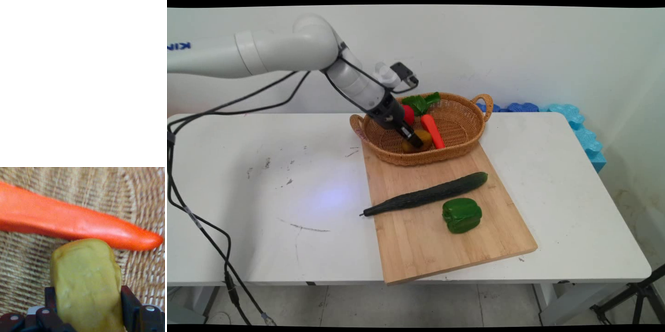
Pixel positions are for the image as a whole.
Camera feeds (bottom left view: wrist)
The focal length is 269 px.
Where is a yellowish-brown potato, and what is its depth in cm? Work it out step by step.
Position in the image: (87, 286)
Endpoints: (55, 295), (120, 288)
Apparent size = √((120 - 55)² + (295 - 288)²) = 65 px
True size ≈ 4.5 cm
Distance = focal length · true size / apparent size = 269 · 4.5 / 65 = 18.6 cm
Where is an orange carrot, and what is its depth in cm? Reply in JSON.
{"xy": [52, 213], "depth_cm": 23.5}
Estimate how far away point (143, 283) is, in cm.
24.4
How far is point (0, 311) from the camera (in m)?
0.245
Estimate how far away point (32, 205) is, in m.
0.232
